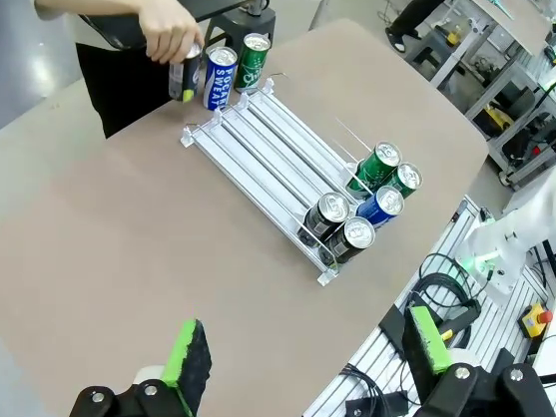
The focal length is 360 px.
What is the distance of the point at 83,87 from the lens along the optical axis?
1716mm

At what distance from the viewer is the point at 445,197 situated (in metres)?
0.787

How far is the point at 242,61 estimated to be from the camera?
0.686 meters

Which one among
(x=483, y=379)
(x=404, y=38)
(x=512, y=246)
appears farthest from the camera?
(x=404, y=38)

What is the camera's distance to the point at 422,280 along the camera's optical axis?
84.3 centimetres

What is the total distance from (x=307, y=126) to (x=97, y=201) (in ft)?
1.485

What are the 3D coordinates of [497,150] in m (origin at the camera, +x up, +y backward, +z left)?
(0.423, -2.247, -1.577)

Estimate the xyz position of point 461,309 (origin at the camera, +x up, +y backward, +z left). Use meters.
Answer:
(-0.252, -0.800, -0.459)

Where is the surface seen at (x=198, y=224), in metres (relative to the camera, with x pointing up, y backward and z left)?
(-0.028, -0.608, 0.136)

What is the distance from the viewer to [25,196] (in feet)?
4.570

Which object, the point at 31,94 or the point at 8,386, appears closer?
the point at 8,386

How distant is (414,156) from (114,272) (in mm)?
690

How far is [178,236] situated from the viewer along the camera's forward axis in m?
0.590

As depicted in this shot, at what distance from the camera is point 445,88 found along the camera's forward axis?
2557mm

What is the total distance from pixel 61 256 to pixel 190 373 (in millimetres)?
524

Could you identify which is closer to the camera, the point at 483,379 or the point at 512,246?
the point at 483,379

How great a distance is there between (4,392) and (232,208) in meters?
1.320

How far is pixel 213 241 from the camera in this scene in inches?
23.72

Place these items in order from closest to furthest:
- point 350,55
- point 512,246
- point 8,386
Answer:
point 512,246, point 350,55, point 8,386

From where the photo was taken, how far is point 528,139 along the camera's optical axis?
218.9 cm

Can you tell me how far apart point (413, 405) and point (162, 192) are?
0.706 meters
